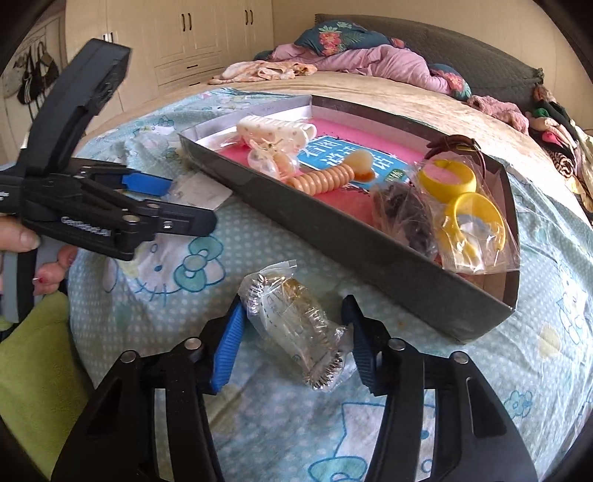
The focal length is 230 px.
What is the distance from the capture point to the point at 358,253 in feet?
0.377

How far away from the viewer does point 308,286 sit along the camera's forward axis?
0.130 m

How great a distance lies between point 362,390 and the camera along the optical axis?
0.291ft

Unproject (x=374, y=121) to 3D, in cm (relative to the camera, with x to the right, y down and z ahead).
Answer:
(11.0, -16.8, 26.7)

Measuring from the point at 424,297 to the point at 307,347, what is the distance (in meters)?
0.062

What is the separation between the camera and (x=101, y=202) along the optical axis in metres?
0.078

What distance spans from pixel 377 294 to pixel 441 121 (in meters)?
0.531

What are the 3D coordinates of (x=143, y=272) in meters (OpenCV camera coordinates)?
(-0.108, 0.021, 0.135)

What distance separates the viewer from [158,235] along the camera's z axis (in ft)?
0.528

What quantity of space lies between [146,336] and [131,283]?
0.142 ft

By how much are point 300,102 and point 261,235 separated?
26.1 cm

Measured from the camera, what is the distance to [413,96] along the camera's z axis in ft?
2.044

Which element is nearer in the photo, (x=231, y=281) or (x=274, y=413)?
(x=274, y=413)

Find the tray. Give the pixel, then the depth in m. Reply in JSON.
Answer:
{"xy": [333, 230], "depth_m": 0.118}

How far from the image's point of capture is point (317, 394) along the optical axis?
89 millimetres

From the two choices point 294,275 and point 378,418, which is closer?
point 378,418

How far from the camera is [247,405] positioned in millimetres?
84
